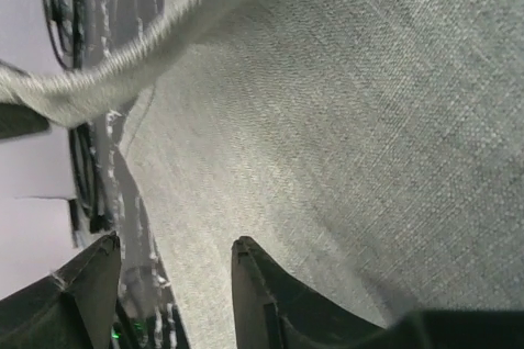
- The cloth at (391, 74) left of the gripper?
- No
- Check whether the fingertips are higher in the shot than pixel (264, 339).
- Yes.
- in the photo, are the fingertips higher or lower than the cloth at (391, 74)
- The fingertips are lower in the photo.
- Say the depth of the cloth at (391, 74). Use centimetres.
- 12.2 centimeters or so.
